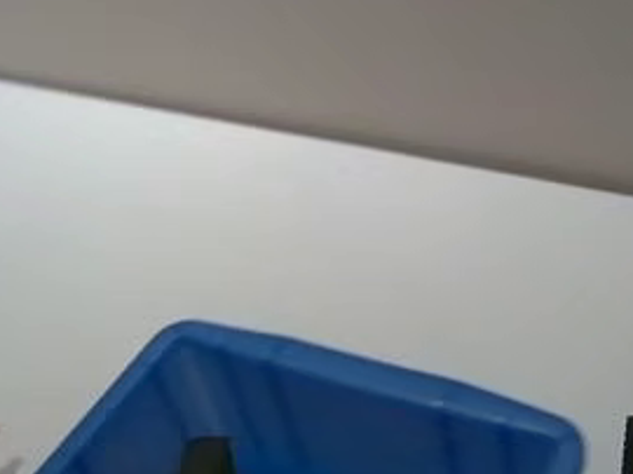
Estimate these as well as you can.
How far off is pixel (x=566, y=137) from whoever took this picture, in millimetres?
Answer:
approx. 522 millimetres
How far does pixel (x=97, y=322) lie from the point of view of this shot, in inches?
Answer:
approx. 20.4 inches
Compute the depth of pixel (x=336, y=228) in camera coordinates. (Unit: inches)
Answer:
approx. 21.2 inches
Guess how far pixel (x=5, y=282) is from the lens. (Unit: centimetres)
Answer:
approx. 56.4 centimetres
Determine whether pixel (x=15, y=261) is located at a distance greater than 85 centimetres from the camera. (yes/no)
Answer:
no
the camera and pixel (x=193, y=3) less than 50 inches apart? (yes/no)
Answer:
yes
